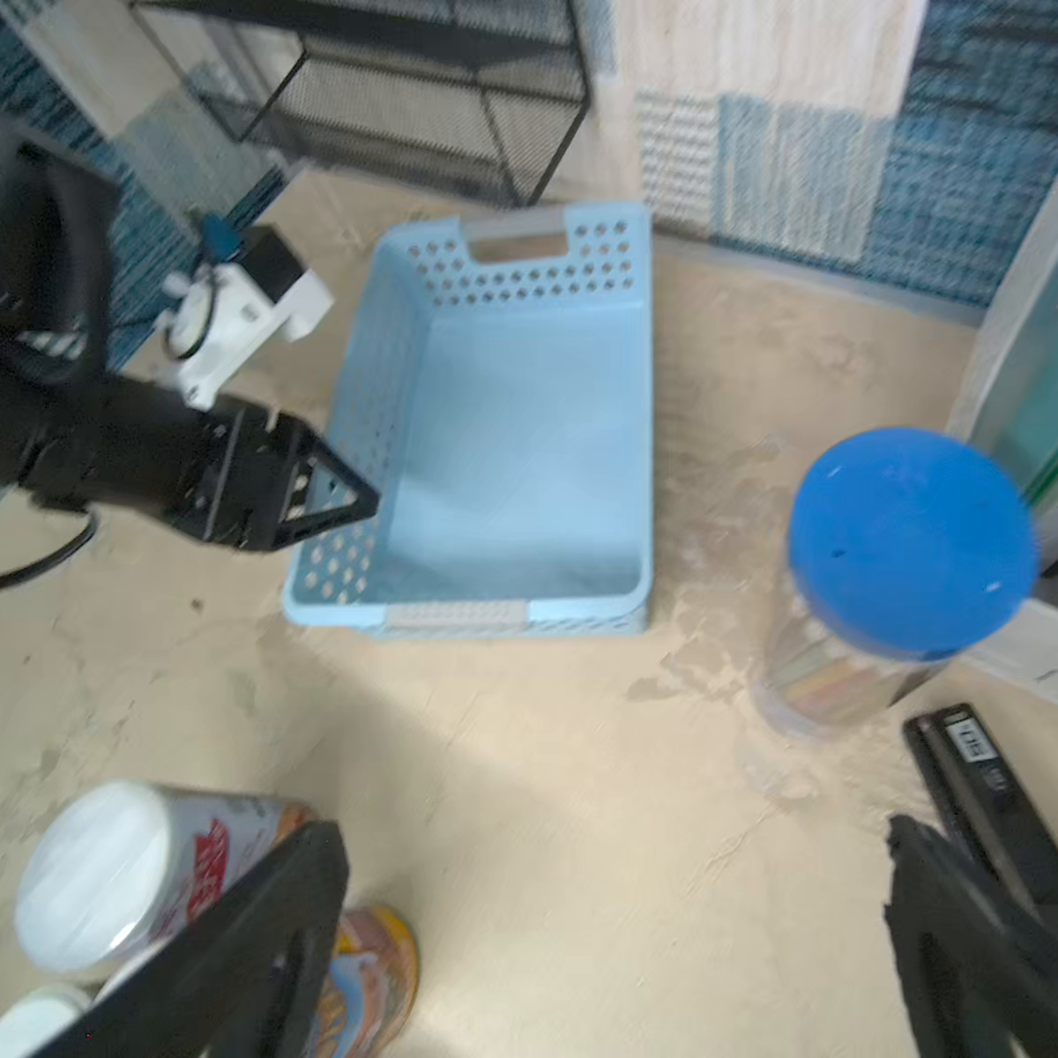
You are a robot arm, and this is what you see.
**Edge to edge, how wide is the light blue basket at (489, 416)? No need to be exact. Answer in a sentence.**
Edge to edge, the light blue basket at (489, 416) spans 23 centimetres.

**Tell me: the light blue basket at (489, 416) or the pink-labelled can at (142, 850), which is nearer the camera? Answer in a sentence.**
Out of the light blue basket at (489, 416) and the pink-labelled can at (142, 850), closest to the camera is the pink-labelled can.

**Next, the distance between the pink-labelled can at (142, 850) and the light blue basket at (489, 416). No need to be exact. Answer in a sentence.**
Measured point to point, the pink-labelled can at (142, 850) and the light blue basket at (489, 416) are 33 centimetres apart.

